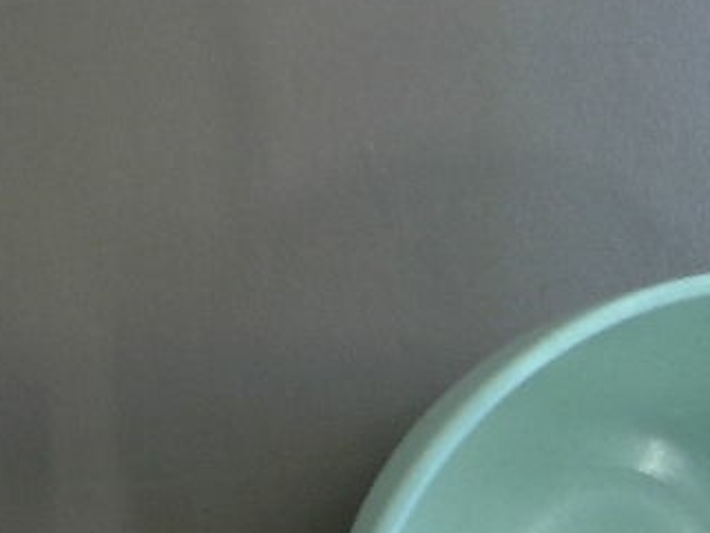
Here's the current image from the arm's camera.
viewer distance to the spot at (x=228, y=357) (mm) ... 198
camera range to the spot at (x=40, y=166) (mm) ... 187
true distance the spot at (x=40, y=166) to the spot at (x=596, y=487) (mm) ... 120
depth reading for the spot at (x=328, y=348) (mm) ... 202
